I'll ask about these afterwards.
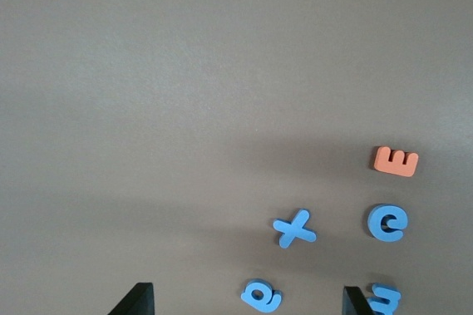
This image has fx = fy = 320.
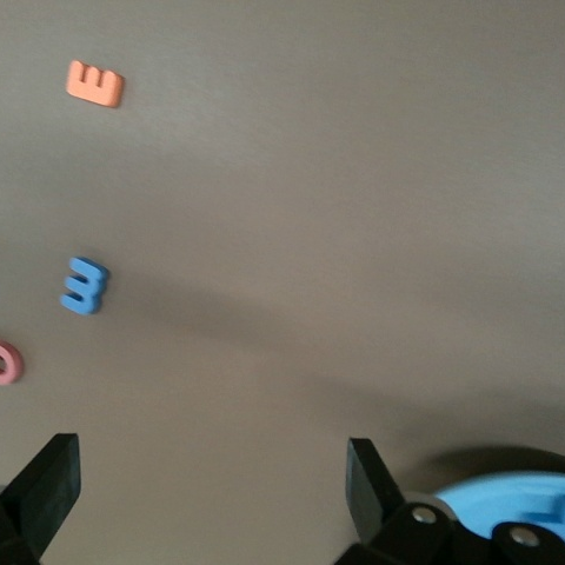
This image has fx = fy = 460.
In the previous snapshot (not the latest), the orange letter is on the right.
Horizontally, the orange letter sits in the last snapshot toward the left.
